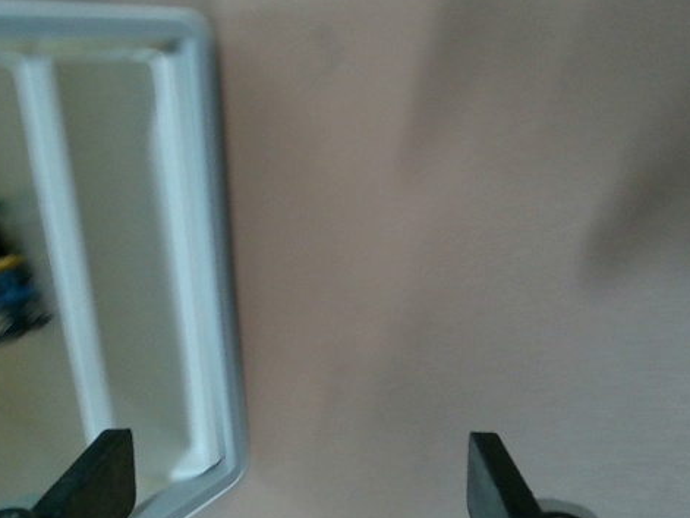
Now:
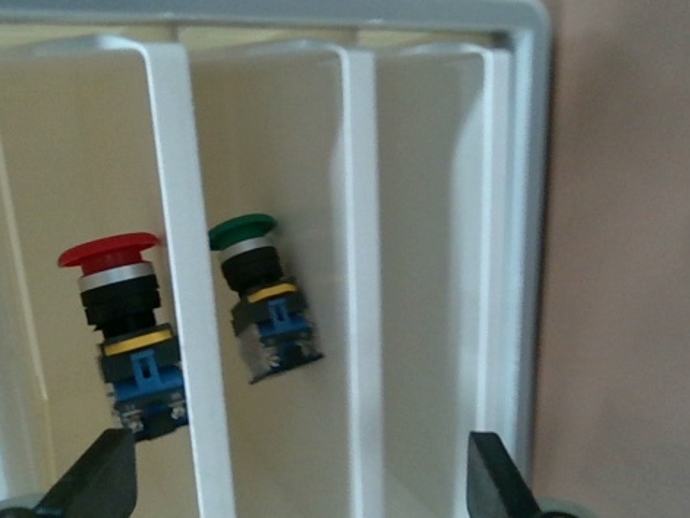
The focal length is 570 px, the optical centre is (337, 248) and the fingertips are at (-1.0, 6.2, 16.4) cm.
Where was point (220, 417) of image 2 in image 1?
out of view
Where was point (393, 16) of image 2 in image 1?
[63, 32]
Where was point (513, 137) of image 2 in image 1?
[191, 124]
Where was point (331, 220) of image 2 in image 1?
[38, 204]
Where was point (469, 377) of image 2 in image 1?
[182, 322]
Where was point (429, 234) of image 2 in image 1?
[141, 206]
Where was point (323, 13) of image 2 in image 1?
out of view
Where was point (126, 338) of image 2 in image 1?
out of view
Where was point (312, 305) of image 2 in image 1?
[38, 275]
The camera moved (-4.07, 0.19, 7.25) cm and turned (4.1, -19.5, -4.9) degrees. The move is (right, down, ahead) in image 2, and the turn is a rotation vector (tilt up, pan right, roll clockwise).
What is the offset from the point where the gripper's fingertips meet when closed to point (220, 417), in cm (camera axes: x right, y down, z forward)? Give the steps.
In image 1: out of view, so can't triangulate
Depth ≈ 19.0 cm
Right of the camera = (x - centre x) · depth / focal length = (220 - 337) · 19.0 / 570 = -3.9 cm
Down from the camera = (y - centre y) · depth / focal length = (417 - 248) · 19.0 / 570 = 5.6 cm
From the fingertips = (right, down, depth) - fingertips = (-3.9, 5.6, 19.0) - (-1.0, 6.2, 16.4) = (-2.9, -0.6, 2.6) cm
Between the fingers? no
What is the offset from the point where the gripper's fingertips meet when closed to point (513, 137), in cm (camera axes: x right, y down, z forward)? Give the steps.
In image 1: (191, 124)
Lens distortion: small
With the camera's turn undone = (191, 124) rotated by (-4.1, 19.5, 4.9) degrees = (398, 166)
Shift in x = 398 - 513 = -115 px
Pixels from centre = 398 - 337 = 61 px
Depth = (focal length · move right - pixels from centre · move ahead) / shift = (570 · (-4.07) - 61 · 7.25) / (-115) = (-2319.9 - 442.25) / (-115) = -2762.15 / (-115) = 24.0 cm
Right of the camera = (x - centre x) · depth / focal length = (513 - 337) · 24.0 / 570 = 7.4 cm
Down from the camera = (y - centre y) · depth / focal length = (137 - 248) · 24.0 / 570 = -4.7 cm
From the fingertips = (right, down, depth) - fingertips = (7.4, -4.7, 24.0) - (-1.0, 6.2, 16.4) = (8.4, -10.9, 7.6) cm
Between the fingers? no
